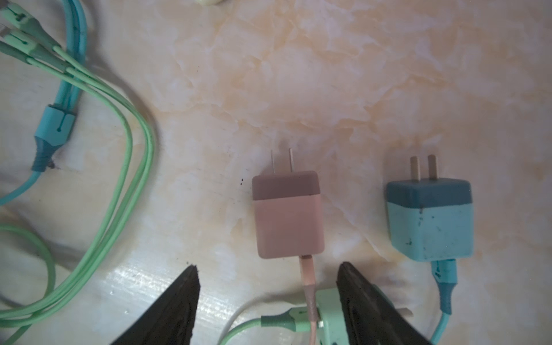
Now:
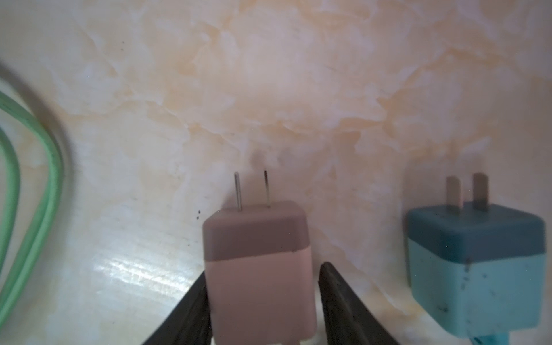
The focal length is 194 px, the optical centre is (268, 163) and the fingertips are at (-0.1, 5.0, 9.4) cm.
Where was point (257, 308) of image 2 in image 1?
[286, 231]
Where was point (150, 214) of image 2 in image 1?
[208, 180]
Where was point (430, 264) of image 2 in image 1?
[400, 214]
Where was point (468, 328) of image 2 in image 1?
[424, 253]
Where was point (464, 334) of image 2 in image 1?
[422, 258]
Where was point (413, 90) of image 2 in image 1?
[388, 102]
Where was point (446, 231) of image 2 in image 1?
[407, 188]
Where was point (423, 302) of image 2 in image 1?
[398, 245]
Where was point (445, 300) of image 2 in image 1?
[409, 236]
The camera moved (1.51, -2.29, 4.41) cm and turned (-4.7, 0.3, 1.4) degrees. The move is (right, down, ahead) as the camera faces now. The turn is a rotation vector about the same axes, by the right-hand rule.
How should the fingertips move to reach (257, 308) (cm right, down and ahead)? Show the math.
Match in image 1: (286, 231)
Lens distortion: small
Without the rotation = (286, 231) rotated by (4.7, -0.3, -1.4) degrees = (286, 213)
Shift in y = 213 - 308 = -95 px
Pixels from centre = 213 - 163 = 50 px
Depth = (focal length * move down - pixels from centre * move ahead) / shift = (194 * (-2.29) - 50 * 4.41) / (-95) = (-444.26 - 220.5) / (-95) = -664.76 / (-95) = 7.0 cm
Right of the camera ~ -0.4 cm
Down from the camera ~ 4.9 cm
From the fingertips = (right, down, depth) - fingertips = (-0.4, 4.9, 7.0) - (-0.1, 5.0, 9.4) = (-0.3, -0.1, -2.4) cm
Between the fingers? maybe
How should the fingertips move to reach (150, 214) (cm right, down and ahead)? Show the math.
Match in image 1: (208, 180)
Lens distortion: small
Without the rotation = (208, 180) rotated by (4.7, -0.3, -1.4) degrees = (207, 166)
Shift in x = 207 - 150 = 57 px
Pixels from centre = 207 - 268 = -61 px
Depth = (focal length * move right - pixels from centre * move ahead) / shift = (194 * 1.51 - (-61) * 4.41) / 57 = (292.94 - (-269.01)) / 57 = 561.95 / 57 = 9.9 cm
Right of the camera ~ -6.0 cm
Down from the camera ~ 2.4 cm
From the fingertips = (right, down, depth) - fingertips = (-6.0, 2.4, 9.9) - (-0.1, 5.0, 9.4) = (-5.9, -2.6, 0.5) cm
Between the fingers? no
